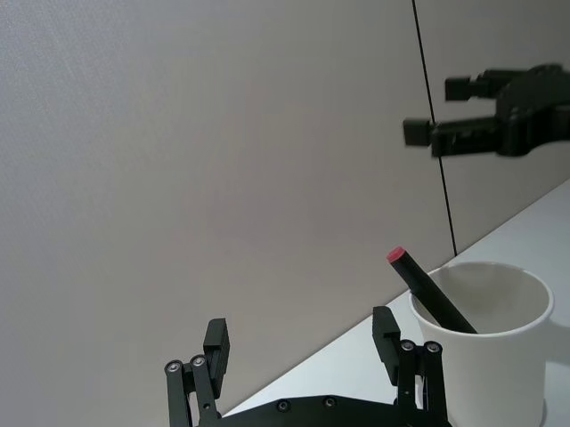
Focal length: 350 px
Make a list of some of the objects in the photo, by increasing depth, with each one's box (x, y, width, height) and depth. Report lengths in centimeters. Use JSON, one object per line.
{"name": "white cup", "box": [410, 262, 144, 165], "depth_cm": 22.0}
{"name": "black marker", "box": [387, 246, 89, 88], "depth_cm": 25.7}

